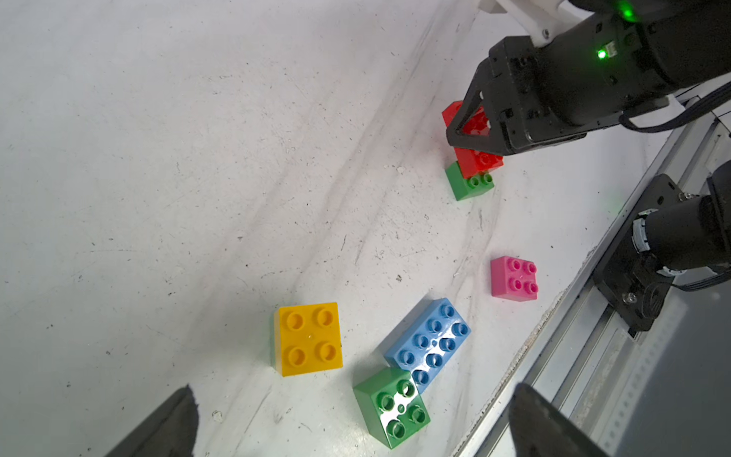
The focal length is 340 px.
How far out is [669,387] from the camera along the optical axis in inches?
13.90

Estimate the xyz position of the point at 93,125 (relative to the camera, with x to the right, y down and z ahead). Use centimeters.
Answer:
(-20.0, -7.1, 22.8)

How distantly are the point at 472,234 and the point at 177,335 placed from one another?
253 millimetres

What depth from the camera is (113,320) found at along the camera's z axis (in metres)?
0.206

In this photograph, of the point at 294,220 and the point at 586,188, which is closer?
the point at 294,220

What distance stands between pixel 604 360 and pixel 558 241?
4.18 inches

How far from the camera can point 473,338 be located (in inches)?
11.60

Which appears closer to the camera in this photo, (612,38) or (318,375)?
(612,38)

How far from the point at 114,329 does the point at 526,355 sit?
1.037 feet

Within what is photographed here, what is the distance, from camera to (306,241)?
26.4cm

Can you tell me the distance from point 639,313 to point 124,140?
476 millimetres

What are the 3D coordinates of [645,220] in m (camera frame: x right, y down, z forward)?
(0.296, -0.010, 0.386)

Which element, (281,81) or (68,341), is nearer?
(68,341)

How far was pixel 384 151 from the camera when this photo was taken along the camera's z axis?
312 mm

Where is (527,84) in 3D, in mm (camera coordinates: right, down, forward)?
(101, -86, 218)

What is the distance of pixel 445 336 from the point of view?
0.264 metres

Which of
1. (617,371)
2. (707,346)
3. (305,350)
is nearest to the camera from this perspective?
(305,350)

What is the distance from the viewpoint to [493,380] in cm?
29.1

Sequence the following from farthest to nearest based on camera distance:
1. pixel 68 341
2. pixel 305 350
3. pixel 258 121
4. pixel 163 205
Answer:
1. pixel 258 121
2. pixel 163 205
3. pixel 68 341
4. pixel 305 350

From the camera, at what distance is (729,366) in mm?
389

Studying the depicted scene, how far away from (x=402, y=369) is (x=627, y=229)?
30.3cm

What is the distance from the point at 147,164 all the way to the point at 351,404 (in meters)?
0.220

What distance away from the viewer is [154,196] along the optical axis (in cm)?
23.2
